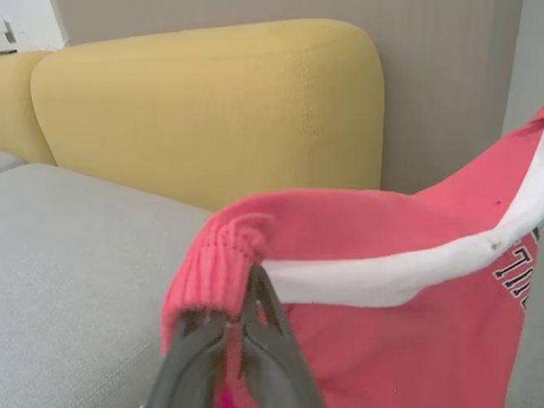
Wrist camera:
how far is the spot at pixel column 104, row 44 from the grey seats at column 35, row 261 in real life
722 millimeters
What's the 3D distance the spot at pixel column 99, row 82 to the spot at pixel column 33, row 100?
453 millimeters
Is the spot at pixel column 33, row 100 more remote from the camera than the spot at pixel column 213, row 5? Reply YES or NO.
YES
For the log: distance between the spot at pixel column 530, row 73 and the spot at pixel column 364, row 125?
451 millimeters
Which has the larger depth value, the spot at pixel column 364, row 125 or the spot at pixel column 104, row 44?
The spot at pixel column 104, row 44
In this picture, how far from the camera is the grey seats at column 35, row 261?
739 millimeters
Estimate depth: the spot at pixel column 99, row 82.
1062 millimeters
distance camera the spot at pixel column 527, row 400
389 millimeters
